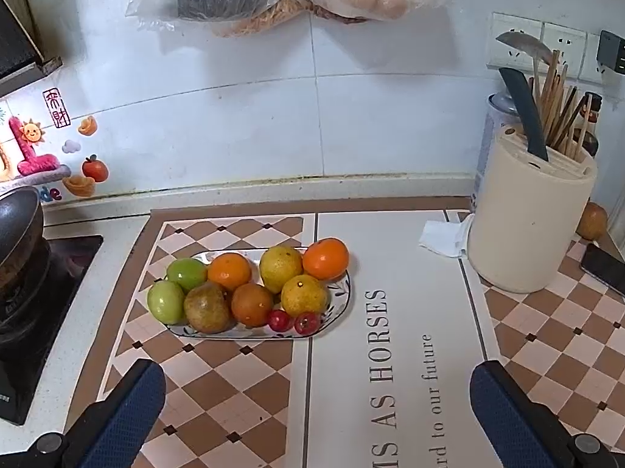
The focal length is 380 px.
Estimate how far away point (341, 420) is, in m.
0.401
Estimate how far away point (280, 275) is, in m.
0.493
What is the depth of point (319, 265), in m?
0.483
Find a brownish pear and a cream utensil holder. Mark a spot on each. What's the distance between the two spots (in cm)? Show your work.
Brownish pear: pixel (208, 308), depth ≈ 44.9 cm
Cream utensil holder: pixel (531, 220), depth ≈ 41.2 cm
Offset across the image ≈ 41.4 cm
Depth offset = 44.9 - 41.2 = 3.7 cm
Distance = sqrt(offset across the image^2 + depth offset^2) = sqrt(41.4^2 + 3.7^2) = 41.6 cm
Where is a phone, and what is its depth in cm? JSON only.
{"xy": [617, 278], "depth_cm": 48.0}
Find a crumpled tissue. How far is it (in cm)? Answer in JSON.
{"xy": [443, 235], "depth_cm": 57.8}
